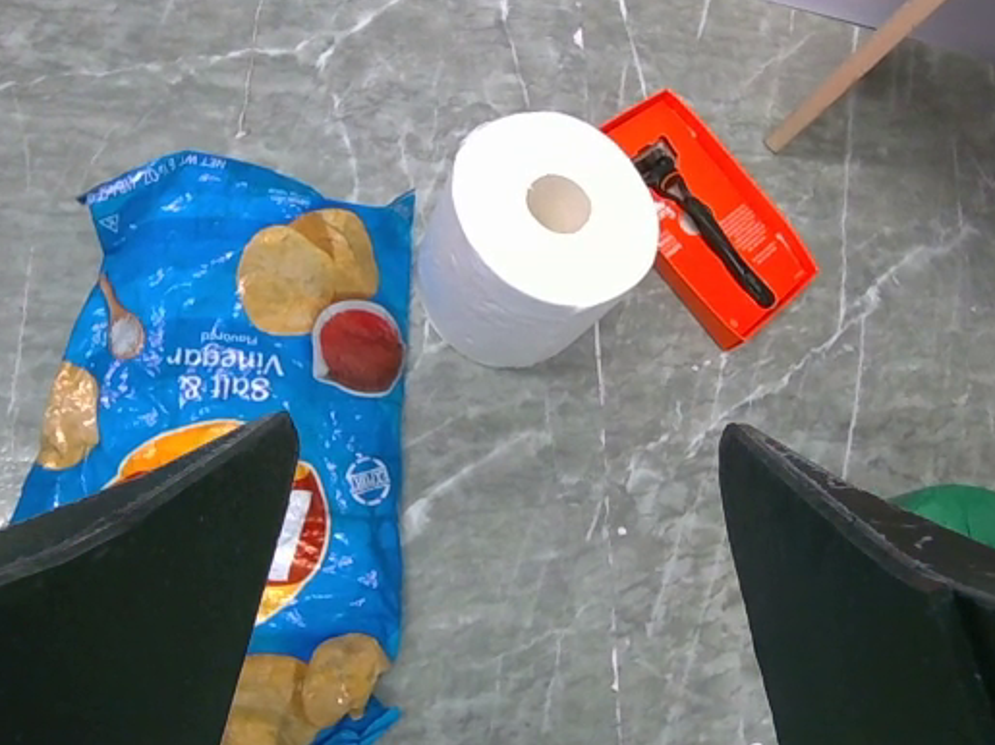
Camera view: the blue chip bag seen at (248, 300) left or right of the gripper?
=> left
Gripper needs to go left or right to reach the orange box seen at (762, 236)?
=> right
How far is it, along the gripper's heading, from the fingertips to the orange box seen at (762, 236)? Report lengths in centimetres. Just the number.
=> 32.4
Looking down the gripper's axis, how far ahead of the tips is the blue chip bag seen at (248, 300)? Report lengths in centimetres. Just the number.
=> 17.4
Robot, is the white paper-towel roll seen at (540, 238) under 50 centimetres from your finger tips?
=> yes
